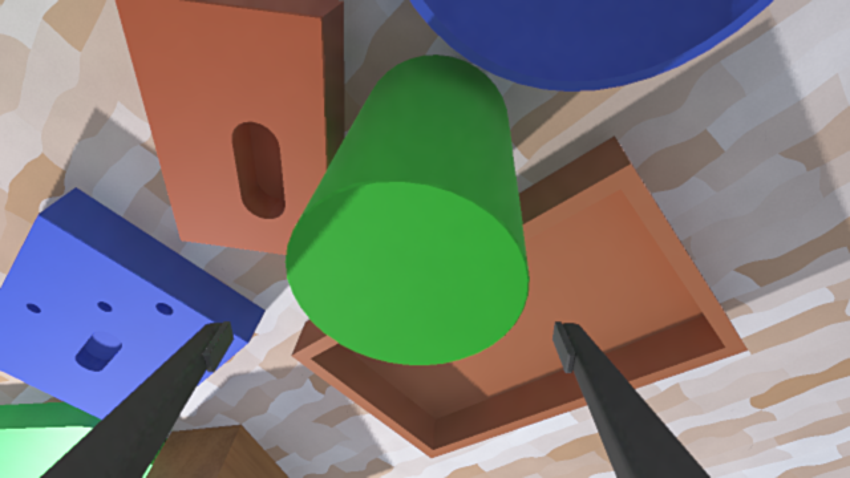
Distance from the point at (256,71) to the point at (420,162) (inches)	3.1 inches
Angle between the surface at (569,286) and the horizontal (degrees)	0 degrees
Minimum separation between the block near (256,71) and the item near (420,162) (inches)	0.3 inches
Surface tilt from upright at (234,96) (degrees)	90 degrees
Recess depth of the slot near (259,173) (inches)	0.6 inches
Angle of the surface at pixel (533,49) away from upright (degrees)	37 degrees
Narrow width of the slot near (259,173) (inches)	0.7 inches
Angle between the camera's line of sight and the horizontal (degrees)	53 degrees
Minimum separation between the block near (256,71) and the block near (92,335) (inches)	1.4 inches
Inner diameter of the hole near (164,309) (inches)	0.3 inches
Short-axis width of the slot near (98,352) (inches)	0.6 inches
